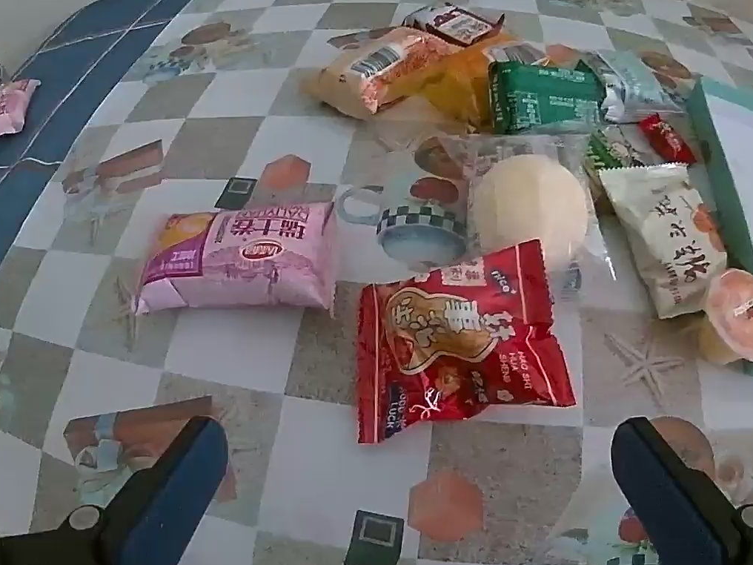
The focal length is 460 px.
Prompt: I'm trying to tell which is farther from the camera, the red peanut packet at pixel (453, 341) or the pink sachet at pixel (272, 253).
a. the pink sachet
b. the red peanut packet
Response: a

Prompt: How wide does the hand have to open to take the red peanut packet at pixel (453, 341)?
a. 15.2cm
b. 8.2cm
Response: b

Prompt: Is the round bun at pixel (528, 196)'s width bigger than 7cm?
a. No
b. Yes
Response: a

